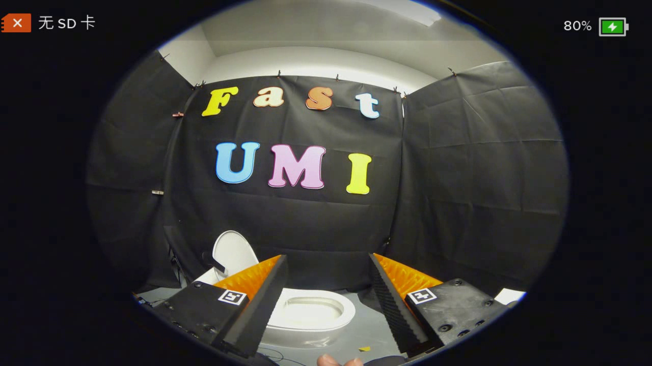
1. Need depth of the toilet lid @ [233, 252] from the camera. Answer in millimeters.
about 500 mm
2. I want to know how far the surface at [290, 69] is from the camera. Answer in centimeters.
about 112.6 cm
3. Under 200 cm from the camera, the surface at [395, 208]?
yes
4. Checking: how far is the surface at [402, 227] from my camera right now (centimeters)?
about 114.7 cm
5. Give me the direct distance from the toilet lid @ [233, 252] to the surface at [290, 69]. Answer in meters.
about 1.677 m
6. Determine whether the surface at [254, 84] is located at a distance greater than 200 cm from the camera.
no
